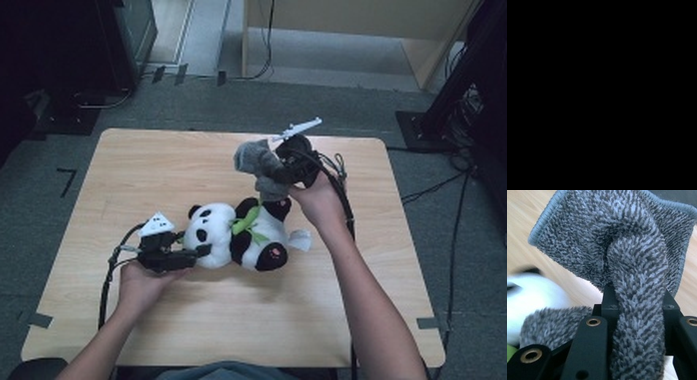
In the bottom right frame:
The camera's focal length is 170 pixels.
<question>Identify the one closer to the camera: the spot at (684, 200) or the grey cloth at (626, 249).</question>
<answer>The grey cloth at (626, 249).</answer>
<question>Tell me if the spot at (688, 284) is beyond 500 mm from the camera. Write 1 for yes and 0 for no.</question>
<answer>0</answer>
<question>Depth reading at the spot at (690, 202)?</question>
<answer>Approx. 1273 mm.</answer>
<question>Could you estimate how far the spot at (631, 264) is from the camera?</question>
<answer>Approx. 80 mm.</answer>
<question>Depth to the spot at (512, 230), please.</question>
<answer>Approx. 368 mm.</answer>
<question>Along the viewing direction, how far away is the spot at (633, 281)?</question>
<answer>Approx. 79 mm.</answer>
